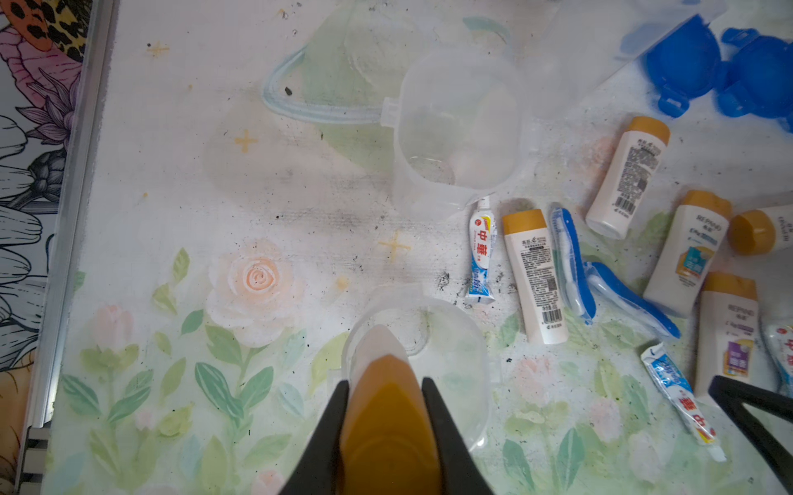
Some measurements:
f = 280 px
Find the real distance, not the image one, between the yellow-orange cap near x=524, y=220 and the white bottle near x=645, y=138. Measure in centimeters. roughly 14.6 centimeters
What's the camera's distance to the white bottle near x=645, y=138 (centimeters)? roughly 27.4 centimeters
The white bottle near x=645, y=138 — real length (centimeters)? roughly 12.1 centimeters
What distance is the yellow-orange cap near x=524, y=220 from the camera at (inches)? roughly 10.5 inches
